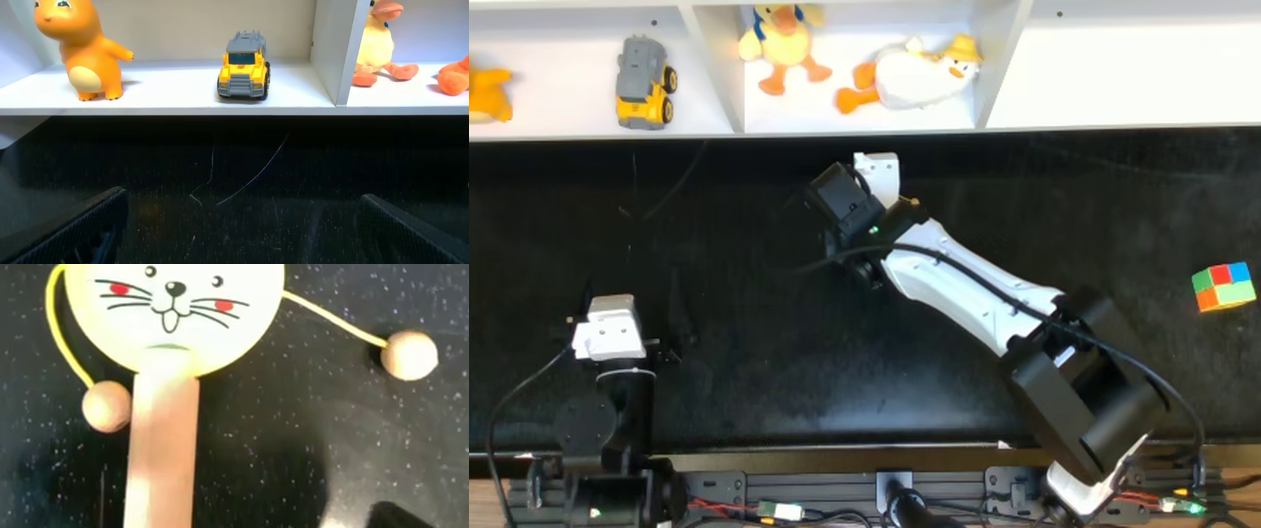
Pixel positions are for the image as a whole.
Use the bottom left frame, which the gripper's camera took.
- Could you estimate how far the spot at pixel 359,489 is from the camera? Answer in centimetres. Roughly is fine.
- 12 cm
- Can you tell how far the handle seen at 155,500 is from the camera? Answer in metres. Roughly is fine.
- 0.10 m
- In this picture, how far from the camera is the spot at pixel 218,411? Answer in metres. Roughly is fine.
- 0.11 m
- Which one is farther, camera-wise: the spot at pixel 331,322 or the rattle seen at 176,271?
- The spot at pixel 331,322
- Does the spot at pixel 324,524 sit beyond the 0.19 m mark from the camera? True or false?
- False
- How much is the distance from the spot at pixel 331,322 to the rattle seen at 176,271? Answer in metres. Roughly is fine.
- 0.04 m
